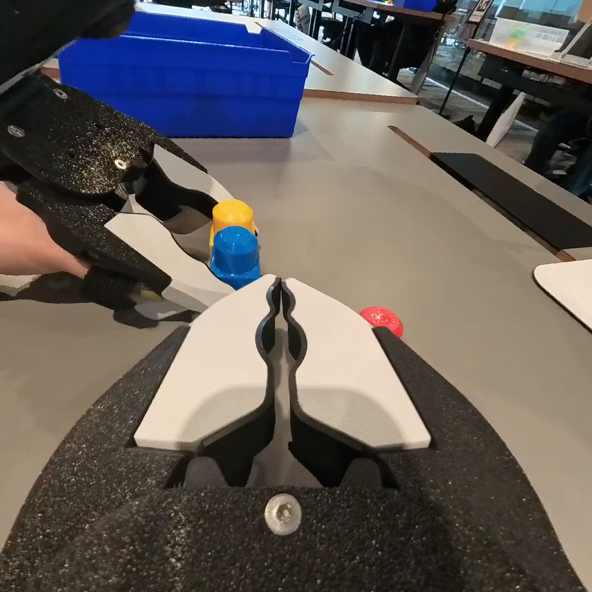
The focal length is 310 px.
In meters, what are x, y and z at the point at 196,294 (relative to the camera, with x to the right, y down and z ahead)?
(-0.057, -0.001, 0.170)

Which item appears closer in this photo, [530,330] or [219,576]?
[219,576]

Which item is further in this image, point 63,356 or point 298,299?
point 63,356

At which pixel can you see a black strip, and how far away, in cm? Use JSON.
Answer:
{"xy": [519, 198], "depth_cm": 43.5}

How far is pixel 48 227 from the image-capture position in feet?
0.446

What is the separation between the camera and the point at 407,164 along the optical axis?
468 mm

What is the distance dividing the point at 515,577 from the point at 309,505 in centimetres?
2.9

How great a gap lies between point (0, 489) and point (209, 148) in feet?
1.292

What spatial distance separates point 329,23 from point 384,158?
4.611 m

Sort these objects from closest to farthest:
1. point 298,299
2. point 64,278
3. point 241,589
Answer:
point 241,589, point 298,299, point 64,278

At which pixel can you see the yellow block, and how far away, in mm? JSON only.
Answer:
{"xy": [232, 214], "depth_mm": 201}

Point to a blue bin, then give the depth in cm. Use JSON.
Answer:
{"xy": [194, 87], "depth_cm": 37.2}

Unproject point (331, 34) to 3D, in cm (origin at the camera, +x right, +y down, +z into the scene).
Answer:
(42.3, -327.5, 396.4)

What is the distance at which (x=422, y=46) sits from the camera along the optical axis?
9.547 feet

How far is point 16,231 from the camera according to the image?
0.493 feet

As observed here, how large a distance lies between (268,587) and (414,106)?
2.874 ft

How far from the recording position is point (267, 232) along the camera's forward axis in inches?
11.47

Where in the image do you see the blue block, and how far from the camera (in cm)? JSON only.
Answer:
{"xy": [234, 254], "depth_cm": 17.8}

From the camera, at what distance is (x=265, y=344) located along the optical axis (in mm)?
100

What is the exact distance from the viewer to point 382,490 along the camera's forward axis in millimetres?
51

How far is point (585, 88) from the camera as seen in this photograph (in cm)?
140.7
